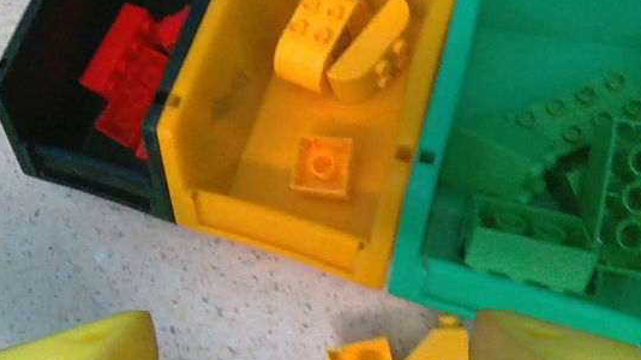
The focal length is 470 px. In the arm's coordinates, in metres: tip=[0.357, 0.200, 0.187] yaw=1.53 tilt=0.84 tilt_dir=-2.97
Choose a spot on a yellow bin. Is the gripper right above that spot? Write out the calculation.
Yellow bin: pixel (235, 120)
Spot straight below the gripper: (381, 334)
Gap right in the picture ~ -0.079 m
Gap up in the picture ~ 0.120 m
Picture right, in the arm's axes = (cos(yaw), sin(yaw)) = (cos(1.53), sin(1.53)) = (0.041, 0.999)
Picture up, in the arm's axes = (-sin(yaw), cos(yaw)) = (-0.999, 0.041)
Move = gap right * picture right + gap up * picture up = -0.079 * (0.041, 0.999) + 0.120 * (-0.999, 0.041) = (-0.123, -0.074) m
Target = tip + move = (0.357, 0.200) + (-0.123, -0.074) = (0.234, 0.126) m
Length of the move = sqrt((-0.123)**2 + (-0.074)**2) = 0.144 m
Lined up (within 0.02 m)? 0.144 >= 0.02, so no
